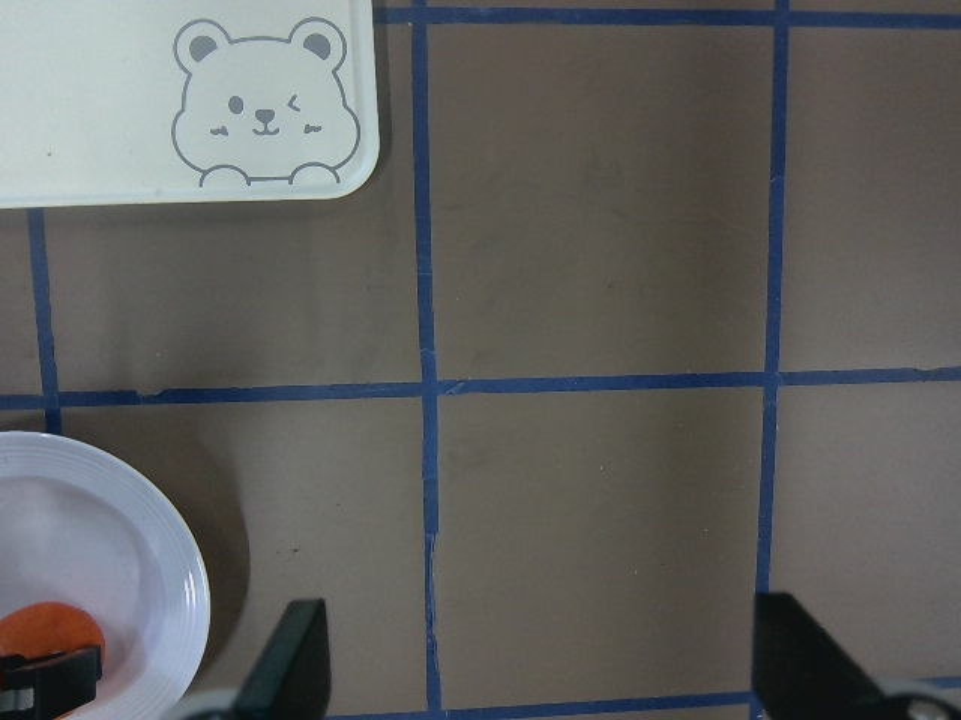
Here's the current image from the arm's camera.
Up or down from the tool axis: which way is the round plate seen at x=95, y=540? Down
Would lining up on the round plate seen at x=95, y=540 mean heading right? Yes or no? No
